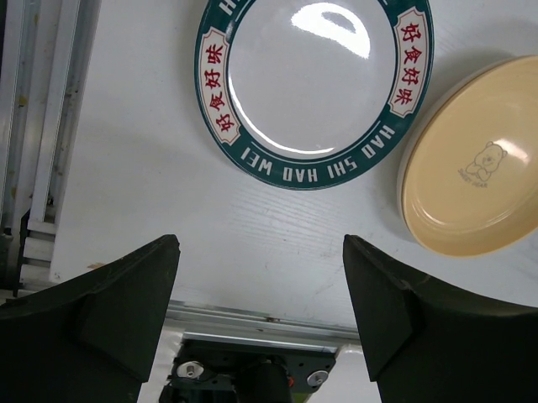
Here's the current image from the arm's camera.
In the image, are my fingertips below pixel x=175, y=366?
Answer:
No.
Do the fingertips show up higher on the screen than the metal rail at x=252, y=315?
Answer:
Yes.
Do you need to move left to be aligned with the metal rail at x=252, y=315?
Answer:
yes
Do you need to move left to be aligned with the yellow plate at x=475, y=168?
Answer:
no
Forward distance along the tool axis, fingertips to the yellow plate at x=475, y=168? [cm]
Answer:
Still 15.6 cm.
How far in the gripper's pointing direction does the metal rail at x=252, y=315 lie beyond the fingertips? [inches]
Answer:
Approximately 2.1 in.
